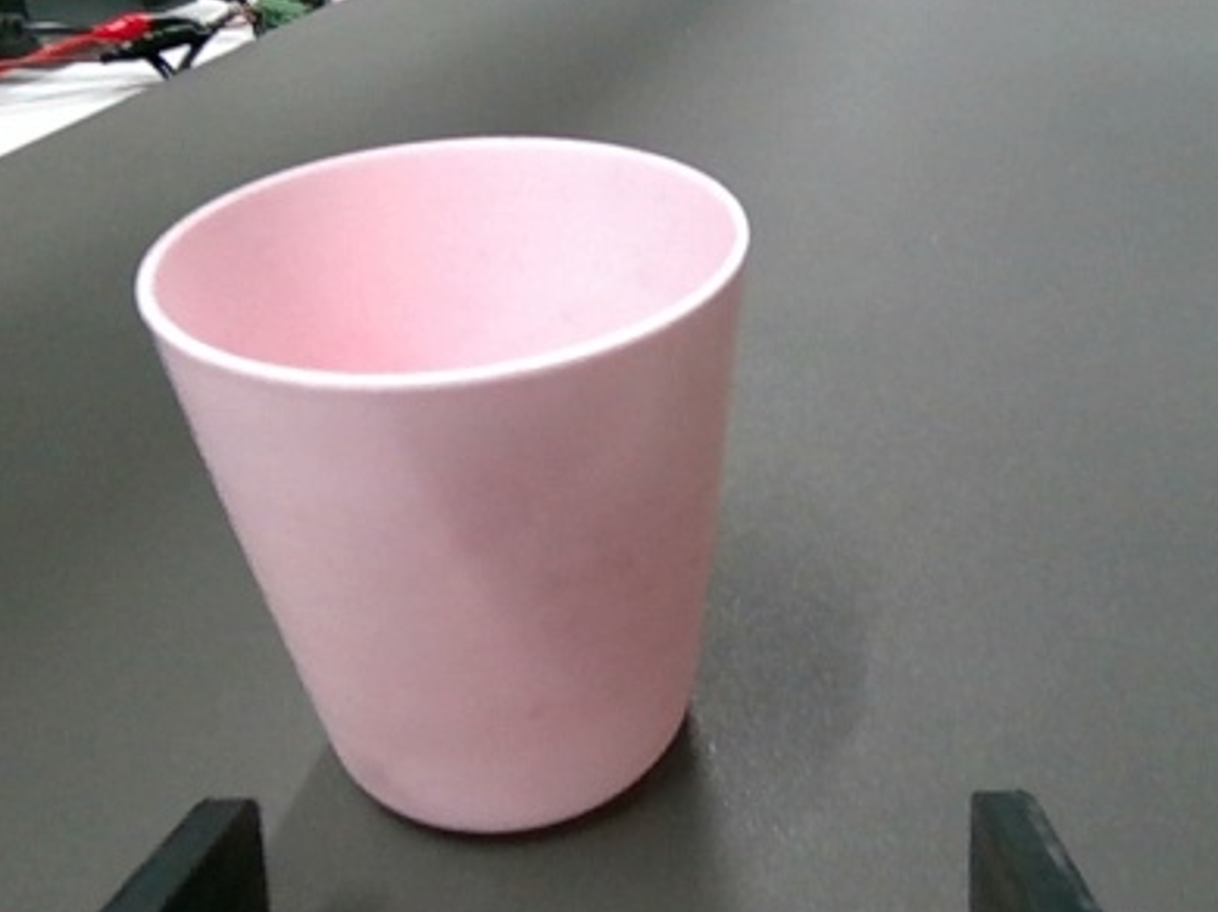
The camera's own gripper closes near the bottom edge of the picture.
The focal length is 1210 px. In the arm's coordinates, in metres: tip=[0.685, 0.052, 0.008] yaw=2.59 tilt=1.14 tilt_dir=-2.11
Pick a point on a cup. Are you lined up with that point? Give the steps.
Cup: pixel (460, 470)
Spot straight below the gripper: (624, 876)
Offset right in the picture ≈ -0.013 m
Offset up in the picture ≈ -0.001 m
Picture right, in the arm's axes = (cos(yaw), sin(yaw)) = (cos(2.59), sin(2.59)) = (-0.852, 0.524)
Picture up, in the arm's axes = (-sin(yaw), cos(yaw)) = (-0.524, -0.852)
Move = offset right · picture right + offset up · picture up = -0.013 · (-0.852, 0.524) + (-0.001) · (-0.524, -0.852) = (0.012, -0.006) m
New position = tip + move = (0.685, 0.052) + (0.012, -0.006) = (0.697, 0.046) m
Length of the move = √(0.012² + (-0.006)²) = 0.013 m
Lined up (within 0.02 m)? 0.013 < 0.02, so yes
